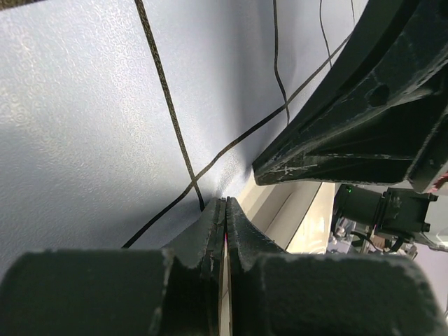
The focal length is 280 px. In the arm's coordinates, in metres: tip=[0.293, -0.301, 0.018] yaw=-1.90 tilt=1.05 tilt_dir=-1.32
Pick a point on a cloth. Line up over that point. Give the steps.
Cloth: pixel (84, 126)
Spot straight below the gripper: (216, 201)
Offset right in the image ≈ -0.066 m
Offset up in the image ≈ 0.055 m
Image right, in the arm's axes = (cos(yaw), sin(yaw)) = (cos(-1.90), sin(-1.90)) = (-0.323, -0.946)
Image up, in the arm's axes = (-sin(yaw), cos(yaw)) = (0.946, -0.323)
Move = offset right · image right + offset up · image up = -0.066 · (-0.323, -0.946) + 0.055 · (0.946, -0.323) = (0.073, 0.045) m
Target = tip + move = (0.293, -0.301) + (0.073, 0.045) = (0.366, -0.256) m
Length of the move = √(0.073² + 0.045²) = 0.086 m
Already lined up (within 0.02 m)? 0.086 ≥ 0.02, so no
